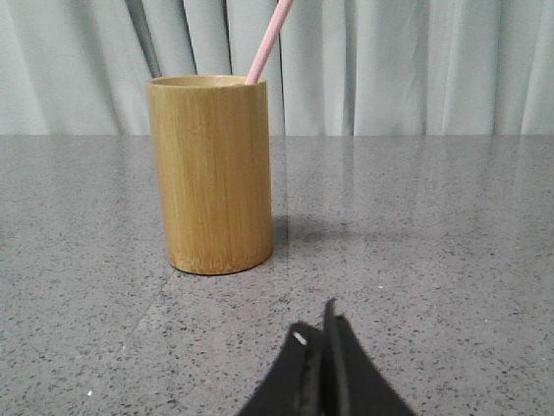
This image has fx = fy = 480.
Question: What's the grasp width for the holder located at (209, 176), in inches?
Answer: 3.0in

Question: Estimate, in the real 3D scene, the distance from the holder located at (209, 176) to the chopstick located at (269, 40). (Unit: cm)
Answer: 9.4cm

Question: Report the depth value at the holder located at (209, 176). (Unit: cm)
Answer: 31.8cm

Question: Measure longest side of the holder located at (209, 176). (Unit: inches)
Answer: 5.9in

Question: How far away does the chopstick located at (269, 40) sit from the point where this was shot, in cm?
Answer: 30.6cm

